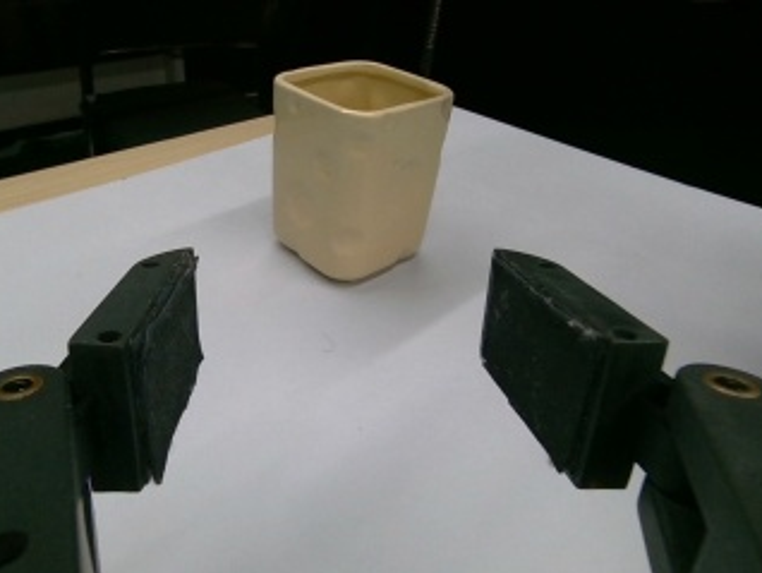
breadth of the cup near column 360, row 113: 3.8 in
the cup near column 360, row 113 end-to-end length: 5.4 in
